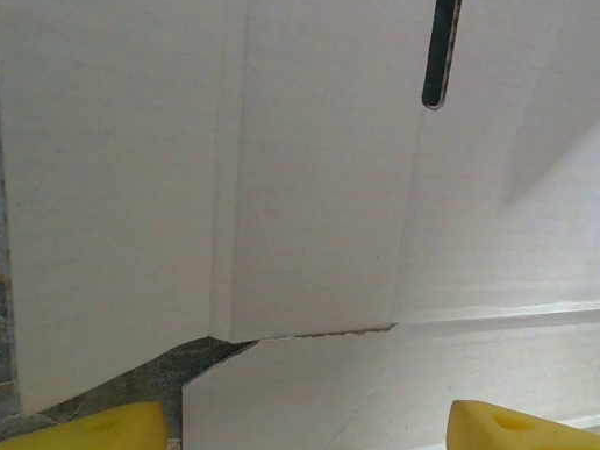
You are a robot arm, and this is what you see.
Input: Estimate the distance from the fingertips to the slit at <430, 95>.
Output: 79 mm away.
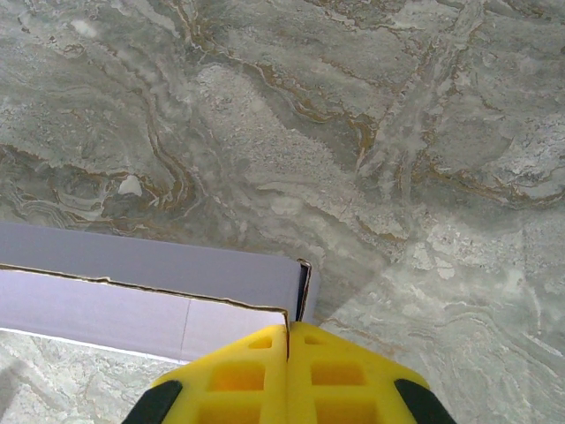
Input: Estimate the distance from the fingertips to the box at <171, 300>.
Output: 44 mm away.
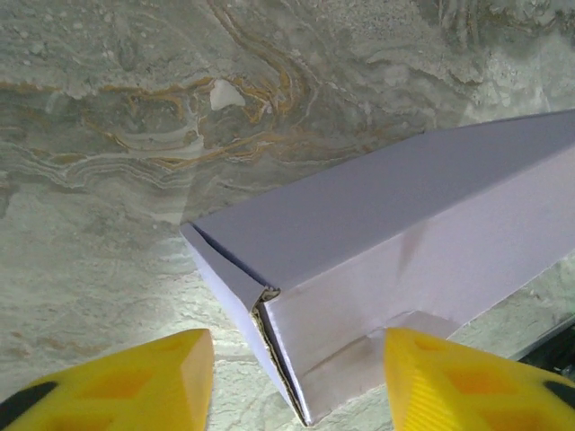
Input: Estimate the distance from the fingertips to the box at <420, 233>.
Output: 47 mm away.
